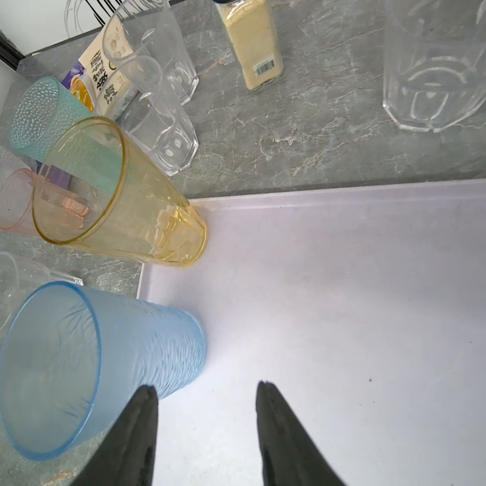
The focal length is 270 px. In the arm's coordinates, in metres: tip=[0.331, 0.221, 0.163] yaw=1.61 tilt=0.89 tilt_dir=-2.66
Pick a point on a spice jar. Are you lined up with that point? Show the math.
Spice jar: at (252, 36)
Spot straight below the gripper: (287, 360)
Gap right in the picture ~ 0.005 m (as if seen from straight overhead; perspective puts the point's pixel left of the landing spot)
Gap up in the picture ~ 0.260 m
Picture right, in the arm's axes = (cos(yaw), sin(yaw)) = (cos(1.61), sin(1.61)) = (-0.039, 0.999)
Picture up, in the arm's axes = (-sin(yaw), cos(yaw)) = (-0.999, -0.039)
Move = gap right * picture right + gap up * picture up = 0.005 * (-0.039, 0.999) + 0.260 * (-0.999, -0.039) = (-0.260, -0.005) m
Goal = tip + move = (0.331, 0.221) + (-0.260, -0.005) = (0.071, 0.216) m
Length of the move = sqrt((-0.260)**2 + (-0.005)**2) = 0.260 m
Lined up (within 0.02 m)? 0.260 >= 0.02, so no
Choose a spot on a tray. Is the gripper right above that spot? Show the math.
Tray: at (412, 302)
Spot straight below the gripper: (287, 360)
Gap right in the picture ~ 0.092 m
Gap up in the picture ~ 0.038 m
Picture right, in the arm's axes = (cos(yaw), sin(yaw)) = (cos(1.61), sin(1.61)) = (-0.039, 0.999)
Picture up, in the arm's axes = (-sin(yaw), cos(yaw)) = (-0.999, -0.039)
Move = gap right * picture right + gap up * picture up = 0.092 * (-0.039, 0.999) + 0.038 * (-0.999, -0.039) = (-0.042, 0.090) m
Goal = tip + move = (0.331, 0.221) + (-0.042, 0.090) = (0.289, 0.311) m
Length of the move = sqrt((-0.042)**2 + 0.090**2) = 0.099 m
Lined up (within 0.02 m)? 0.099 >= 0.02, so no
